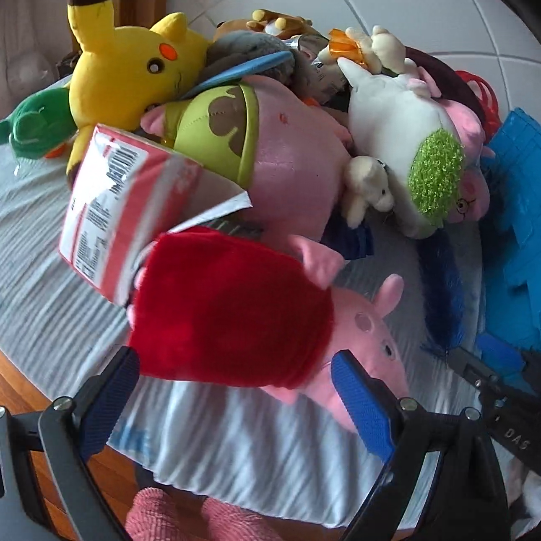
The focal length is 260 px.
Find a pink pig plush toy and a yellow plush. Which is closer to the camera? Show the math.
Pink pig plush toy: at (223, 309), depth ≈ 12.3 cm
Yellow plush: at (129, 70), depth ≈ 16.8 cm
Compare the depths: 12.3 < 16.8
Closer: pink pig plush toy
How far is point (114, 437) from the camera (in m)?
0.159
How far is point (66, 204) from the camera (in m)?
0.242
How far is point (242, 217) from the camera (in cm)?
20.5
